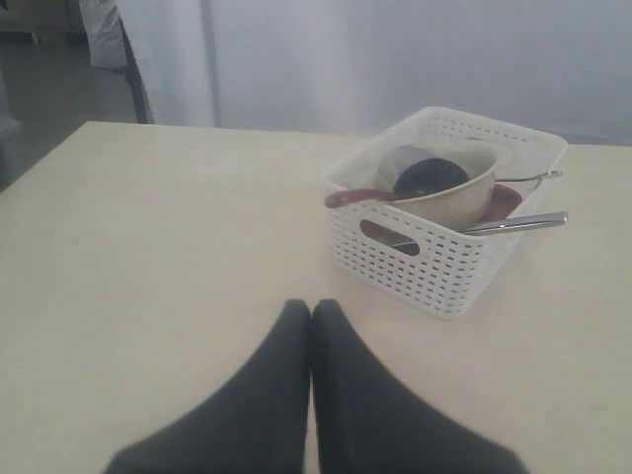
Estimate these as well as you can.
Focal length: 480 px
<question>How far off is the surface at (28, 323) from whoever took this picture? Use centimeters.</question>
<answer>38.5cm</answer>
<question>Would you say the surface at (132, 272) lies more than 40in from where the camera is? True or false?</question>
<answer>false</answer>
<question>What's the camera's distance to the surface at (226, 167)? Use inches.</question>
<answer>24.2in</answer>
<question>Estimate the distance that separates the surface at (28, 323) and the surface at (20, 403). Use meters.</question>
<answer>0.078m</answer>
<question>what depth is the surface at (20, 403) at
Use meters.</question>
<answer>0.325m</answer>
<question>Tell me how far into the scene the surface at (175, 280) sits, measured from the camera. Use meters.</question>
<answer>0.431m</answer>
